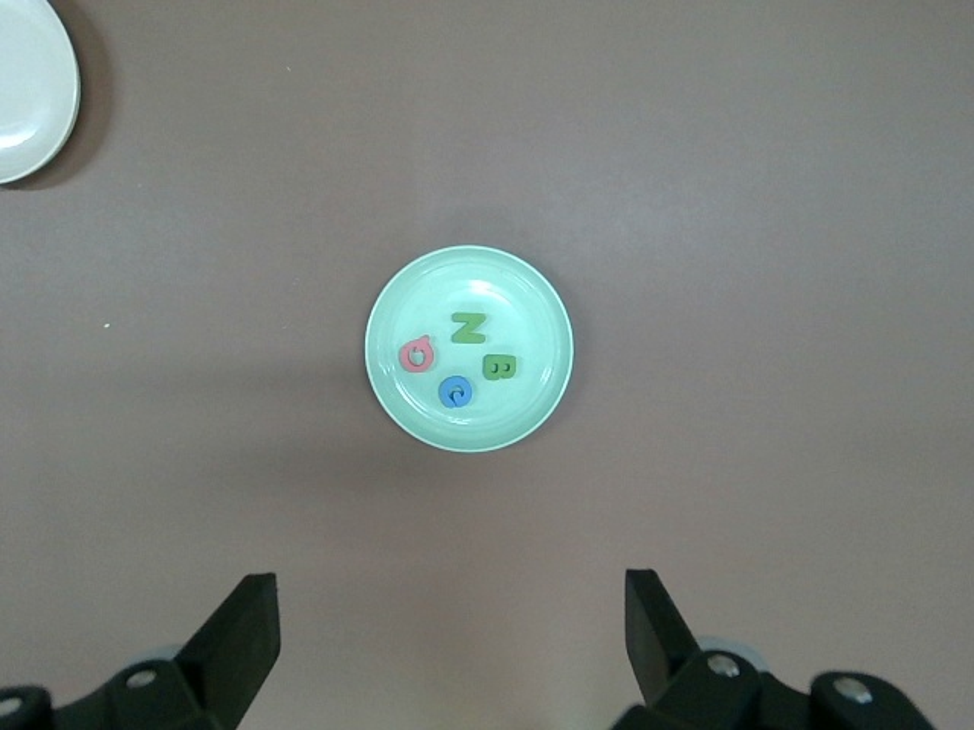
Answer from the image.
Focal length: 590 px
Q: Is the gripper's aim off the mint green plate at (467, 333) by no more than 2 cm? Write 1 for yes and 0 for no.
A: 0
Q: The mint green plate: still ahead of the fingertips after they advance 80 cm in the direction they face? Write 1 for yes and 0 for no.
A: 0
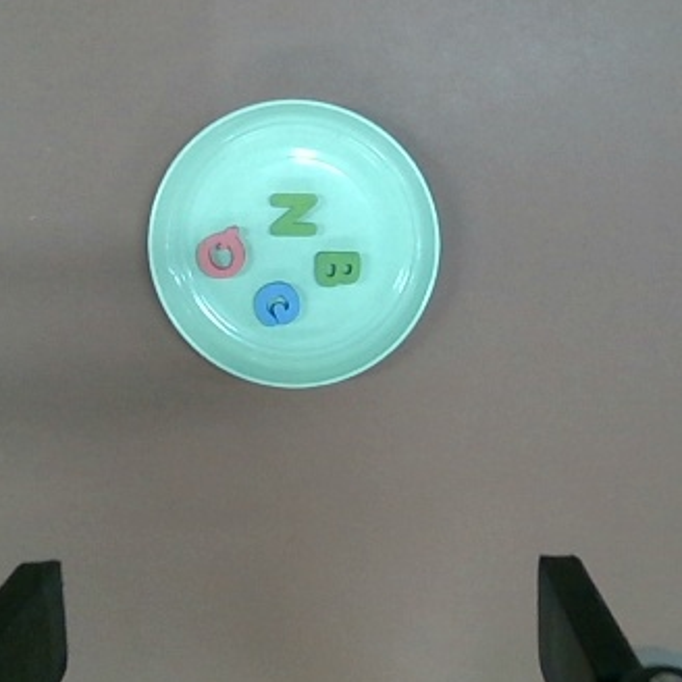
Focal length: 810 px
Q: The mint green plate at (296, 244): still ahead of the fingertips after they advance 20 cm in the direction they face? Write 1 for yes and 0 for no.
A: 1
